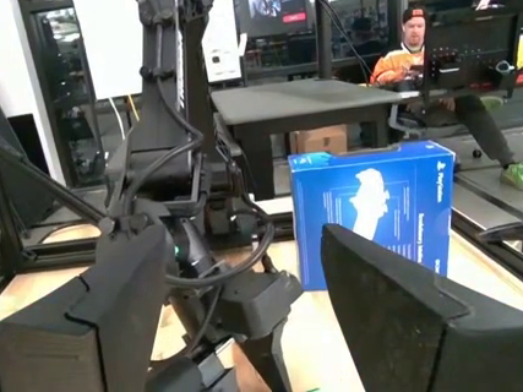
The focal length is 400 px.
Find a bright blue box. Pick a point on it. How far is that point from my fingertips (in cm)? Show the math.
Where the fingertips would meet: pixel (248, 238), depth ≈ 10.9 cm
Bright blue box: pixel (392, 181), depth ≈ 46.3 cm
Ahead = object depth − fingertip depth = 46.3 − 10.9 = 35.4 cm
Right of the fingertips ≈ 20.4 cm
Down from the fingertips ≈ -0.6 cm
Straight-line distance = √(ahead² + right² + down²) = √(35.4² + 20.4² + (-0.6)²) = 40.9 cm
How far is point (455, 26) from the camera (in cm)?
193.6
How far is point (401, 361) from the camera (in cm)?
7.0
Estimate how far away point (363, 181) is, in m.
0.467
